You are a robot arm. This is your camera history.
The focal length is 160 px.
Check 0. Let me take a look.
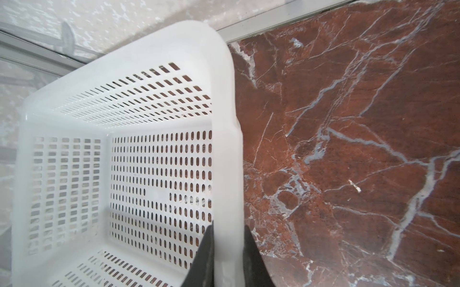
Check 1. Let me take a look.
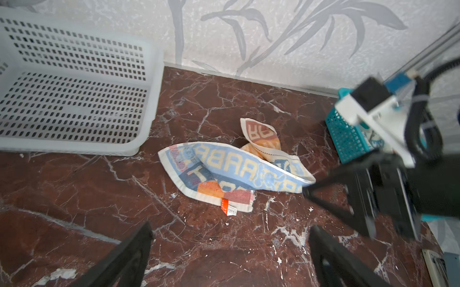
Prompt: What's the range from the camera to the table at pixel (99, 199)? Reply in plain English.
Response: The table at pixel (99, 199) sits 0.298 metres from the camera.

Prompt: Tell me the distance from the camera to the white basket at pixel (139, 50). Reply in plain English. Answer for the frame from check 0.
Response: The distance between the lens and the white basket at pixel (139, 50) is 0.113 metres.

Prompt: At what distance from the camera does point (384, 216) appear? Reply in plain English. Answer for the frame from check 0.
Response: Point (384, 216) lies at roughly 0.133 metres from the camera.

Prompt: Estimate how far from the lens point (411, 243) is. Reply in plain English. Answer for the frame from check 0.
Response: From the lens, point (411, 243) is about 0.126 metres away.

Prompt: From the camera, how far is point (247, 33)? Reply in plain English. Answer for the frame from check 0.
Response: The range from the camera to point (247, 33) is 0.201 metres.

